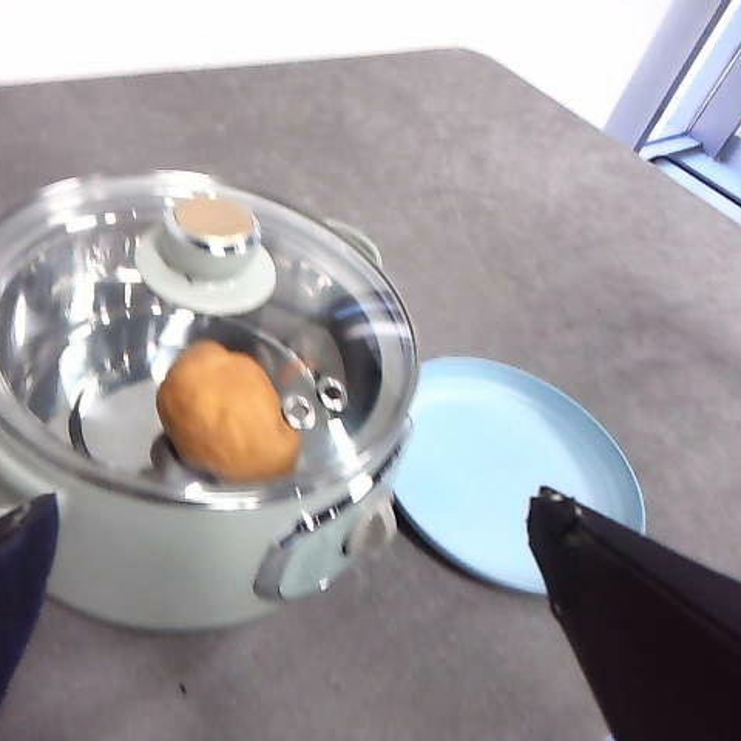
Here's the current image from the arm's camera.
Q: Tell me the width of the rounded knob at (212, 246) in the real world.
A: 0.043 metres, roughly.
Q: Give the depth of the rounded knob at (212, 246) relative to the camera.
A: The camera is 0.321 metres from the rounded knob at (212, 246).
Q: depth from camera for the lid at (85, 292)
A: About 0.428 metres.
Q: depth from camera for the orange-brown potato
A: 0.384 metres.
